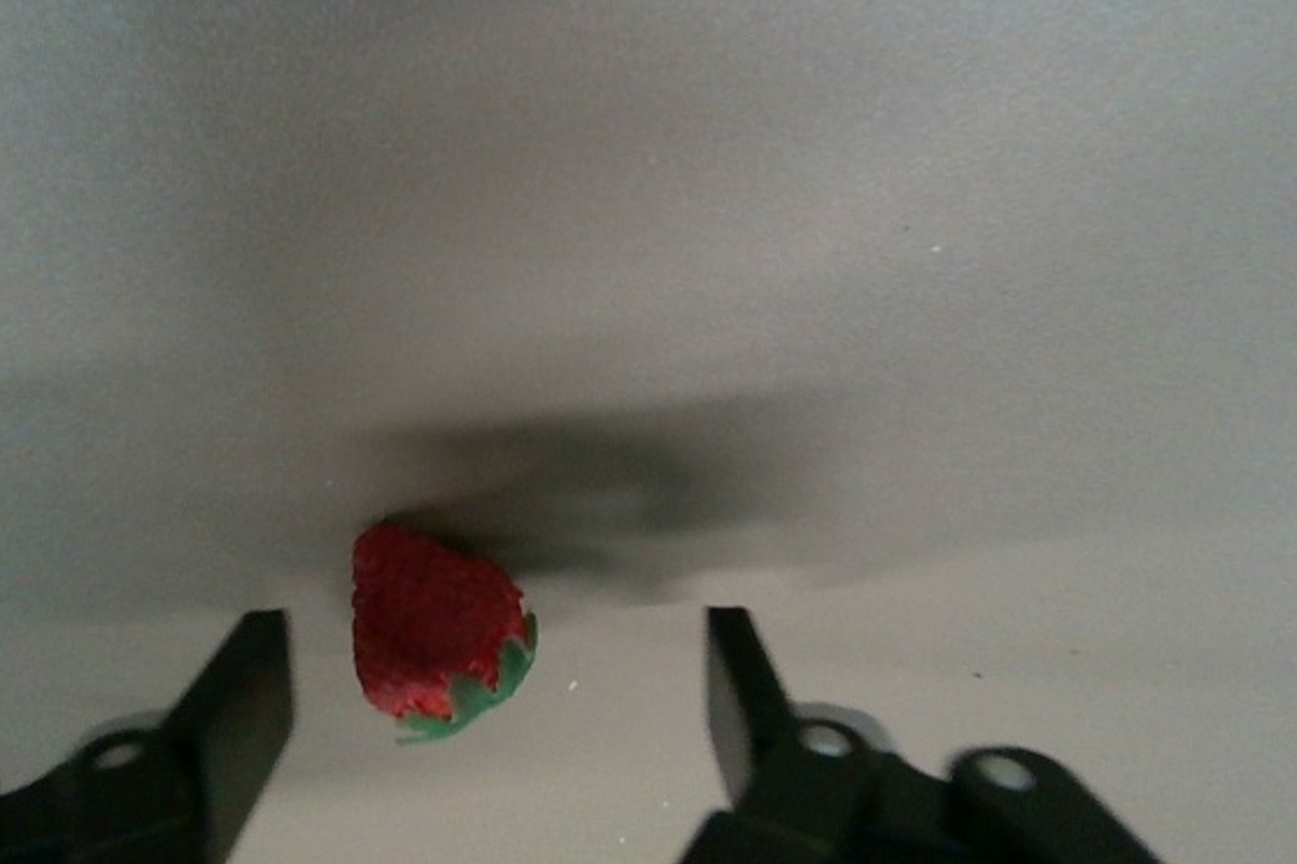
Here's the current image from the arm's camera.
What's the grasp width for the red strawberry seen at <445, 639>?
roughly 3.1 cm

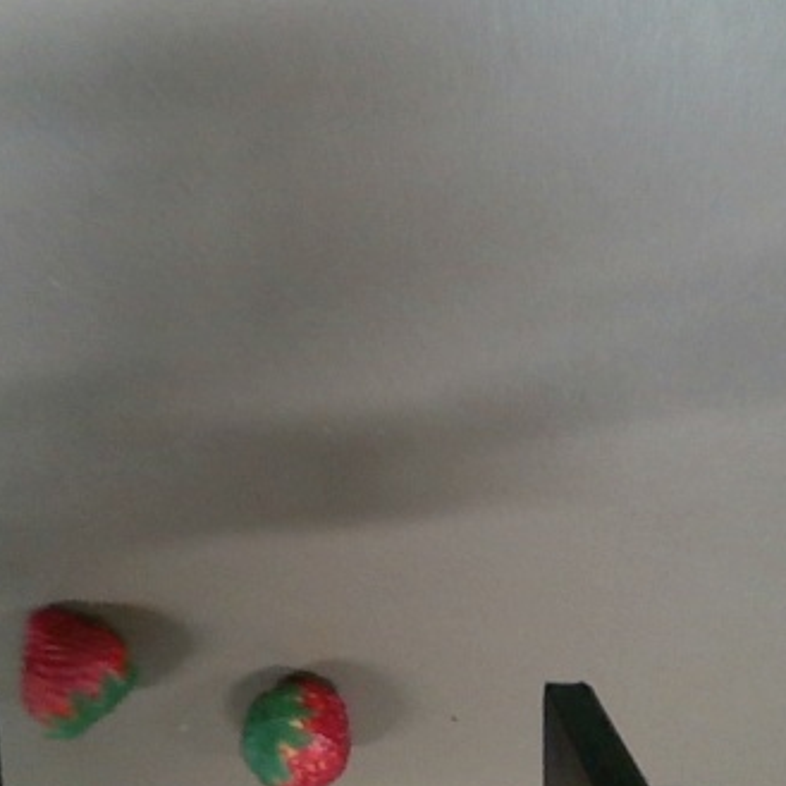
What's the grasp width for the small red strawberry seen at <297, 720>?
roughly 3.3 cm

